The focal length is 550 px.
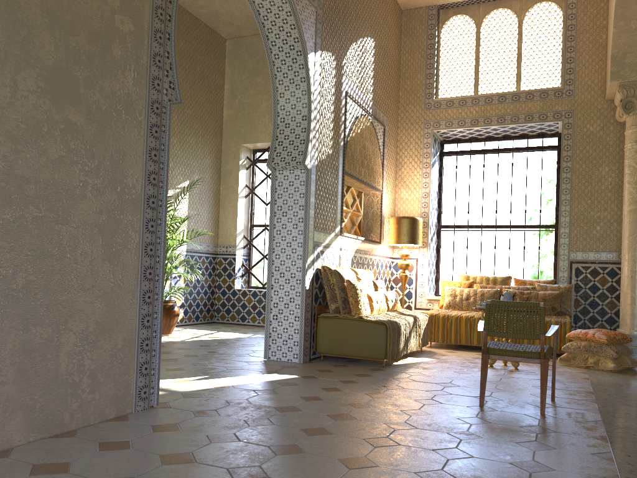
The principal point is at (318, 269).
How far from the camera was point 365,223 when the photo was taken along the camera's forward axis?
1208 centimetres

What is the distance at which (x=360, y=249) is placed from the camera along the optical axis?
11.2 meters

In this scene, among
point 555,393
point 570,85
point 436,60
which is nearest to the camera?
point 555,393

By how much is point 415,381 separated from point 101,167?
4.90m

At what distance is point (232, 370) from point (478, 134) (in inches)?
344

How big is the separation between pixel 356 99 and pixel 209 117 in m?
5.66

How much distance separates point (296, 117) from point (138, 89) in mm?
3954

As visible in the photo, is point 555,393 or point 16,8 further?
point 555,393

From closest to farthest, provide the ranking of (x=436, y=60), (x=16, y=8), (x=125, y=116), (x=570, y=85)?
(x=16, y=8), (x=125, y=116), (x=570, y=85), (x=436, y=60)

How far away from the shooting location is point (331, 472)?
12.9 feet

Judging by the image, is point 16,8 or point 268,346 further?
point 268,346

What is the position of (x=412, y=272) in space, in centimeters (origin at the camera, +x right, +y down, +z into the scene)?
(225, 6, 1317)

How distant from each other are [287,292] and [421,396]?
3099mm

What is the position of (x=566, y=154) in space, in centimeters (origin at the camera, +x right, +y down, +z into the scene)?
(535, -248, 1188)

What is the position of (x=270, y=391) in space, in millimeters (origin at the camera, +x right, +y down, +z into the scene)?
(-570, 1453, 6595)

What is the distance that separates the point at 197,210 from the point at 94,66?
9841 millimetres

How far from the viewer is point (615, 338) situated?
942 centimetres

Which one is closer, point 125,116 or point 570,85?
point 125,116

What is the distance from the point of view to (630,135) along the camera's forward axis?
420 inches

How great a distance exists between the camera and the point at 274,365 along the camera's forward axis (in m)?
8.47

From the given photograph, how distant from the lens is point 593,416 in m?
5.93

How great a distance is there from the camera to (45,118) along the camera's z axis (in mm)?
4339

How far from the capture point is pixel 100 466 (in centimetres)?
386
